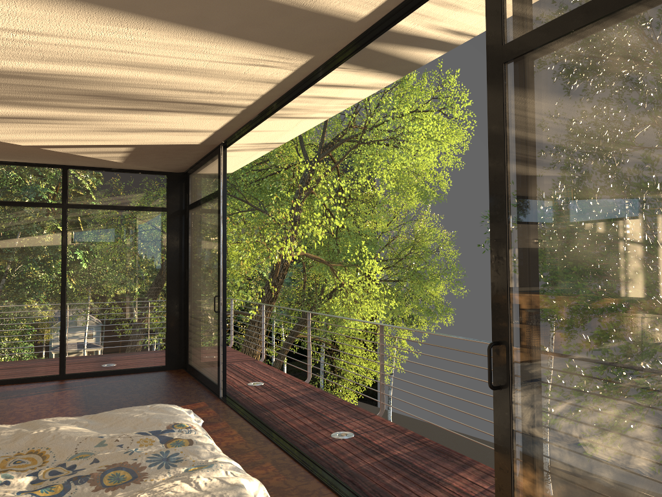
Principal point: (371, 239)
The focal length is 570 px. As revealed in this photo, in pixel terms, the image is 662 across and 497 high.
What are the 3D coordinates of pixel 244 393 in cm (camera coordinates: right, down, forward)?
(-127, 154, 572)

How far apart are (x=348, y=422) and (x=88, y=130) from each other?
3.02m

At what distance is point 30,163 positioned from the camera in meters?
6.52

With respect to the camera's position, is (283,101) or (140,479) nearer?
(140,479)

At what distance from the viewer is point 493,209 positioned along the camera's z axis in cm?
206

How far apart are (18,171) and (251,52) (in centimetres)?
482

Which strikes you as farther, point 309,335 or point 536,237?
point 309,335

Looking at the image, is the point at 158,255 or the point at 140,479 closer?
the point at 140,479

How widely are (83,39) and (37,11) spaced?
1.10ft

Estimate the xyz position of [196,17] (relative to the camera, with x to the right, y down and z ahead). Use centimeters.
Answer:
(-75, -96, 246)

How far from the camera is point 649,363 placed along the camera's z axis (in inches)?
59.6

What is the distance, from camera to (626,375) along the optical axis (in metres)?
1.58

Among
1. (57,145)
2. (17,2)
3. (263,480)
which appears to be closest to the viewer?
(17,2)

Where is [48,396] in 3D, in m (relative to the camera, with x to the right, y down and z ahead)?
(-3.24, 1.57, 5.72)

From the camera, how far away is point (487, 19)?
211cm

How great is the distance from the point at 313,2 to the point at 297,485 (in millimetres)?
2604

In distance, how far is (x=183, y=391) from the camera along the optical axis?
591 centimetres

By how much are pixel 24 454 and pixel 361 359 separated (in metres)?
17.7

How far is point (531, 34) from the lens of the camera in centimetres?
191

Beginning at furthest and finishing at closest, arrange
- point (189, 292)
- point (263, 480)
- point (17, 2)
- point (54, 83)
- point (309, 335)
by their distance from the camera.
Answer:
point (189, 292) > point (309, 335) > point (263, 480) > point (54, 83) > point (17, 2)

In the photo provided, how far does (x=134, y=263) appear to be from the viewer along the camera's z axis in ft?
23.0

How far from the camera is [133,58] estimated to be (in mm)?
2860

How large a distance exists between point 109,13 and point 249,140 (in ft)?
11.4
